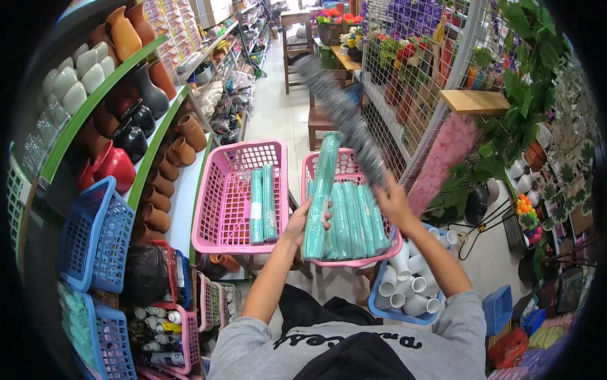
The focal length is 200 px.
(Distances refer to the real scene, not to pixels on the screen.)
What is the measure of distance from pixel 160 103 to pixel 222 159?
0.42m

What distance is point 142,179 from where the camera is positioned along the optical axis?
51.9 centimetres

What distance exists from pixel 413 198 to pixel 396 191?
1.768 ft

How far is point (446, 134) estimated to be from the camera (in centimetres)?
51.9

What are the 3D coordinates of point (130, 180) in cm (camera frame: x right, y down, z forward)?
(-59.6, -3.3, 47.6)

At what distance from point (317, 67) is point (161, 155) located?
993mm

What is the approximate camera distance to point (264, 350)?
229mm

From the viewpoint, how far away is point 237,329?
0.892ft

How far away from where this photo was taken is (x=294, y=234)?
0.42 metres

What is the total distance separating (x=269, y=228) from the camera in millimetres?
638

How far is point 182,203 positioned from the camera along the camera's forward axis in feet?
2.97

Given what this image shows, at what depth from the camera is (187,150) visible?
96.6 centimetres

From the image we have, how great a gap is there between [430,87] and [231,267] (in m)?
1.42

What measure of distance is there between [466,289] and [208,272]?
1197 mm

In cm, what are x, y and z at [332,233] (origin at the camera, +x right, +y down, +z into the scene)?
(10.2, 15.1, 67.2)

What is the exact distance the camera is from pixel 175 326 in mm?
487

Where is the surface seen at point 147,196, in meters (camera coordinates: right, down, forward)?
(-0.771, 0.033, 0.740)

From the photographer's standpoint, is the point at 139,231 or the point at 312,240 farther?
the point at 139,231

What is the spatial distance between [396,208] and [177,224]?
97.1cm
